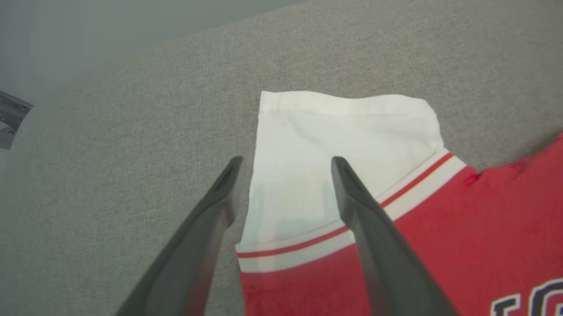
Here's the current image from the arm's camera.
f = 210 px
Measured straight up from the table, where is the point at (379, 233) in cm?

8.3 cm

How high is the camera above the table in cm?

15.7 cm

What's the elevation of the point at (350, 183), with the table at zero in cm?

7.0 cm

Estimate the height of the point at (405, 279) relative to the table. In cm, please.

9.1 cm

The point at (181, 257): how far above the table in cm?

9.4 cm

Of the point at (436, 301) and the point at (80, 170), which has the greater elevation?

the point at (436, 301)

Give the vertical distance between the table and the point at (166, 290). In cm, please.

9.9 cm

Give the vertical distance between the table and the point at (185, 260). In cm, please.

9.4 cm

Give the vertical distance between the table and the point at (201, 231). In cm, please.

8.8 cm

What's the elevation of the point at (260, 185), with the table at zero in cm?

0.0 cm

